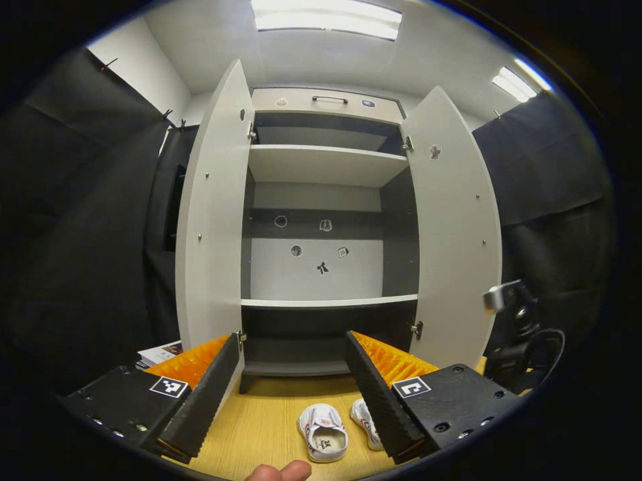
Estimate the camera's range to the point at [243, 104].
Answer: Roughly 0.390 m.
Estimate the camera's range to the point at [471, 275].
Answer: Roughly 0.316 m.
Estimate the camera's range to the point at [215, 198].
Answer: Roughly 0.299 m.
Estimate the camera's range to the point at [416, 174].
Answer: Roughly 0.518 m.
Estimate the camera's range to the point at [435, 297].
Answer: Roughly 0.418 m.
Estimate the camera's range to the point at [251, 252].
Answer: Roughly 0.703 m.
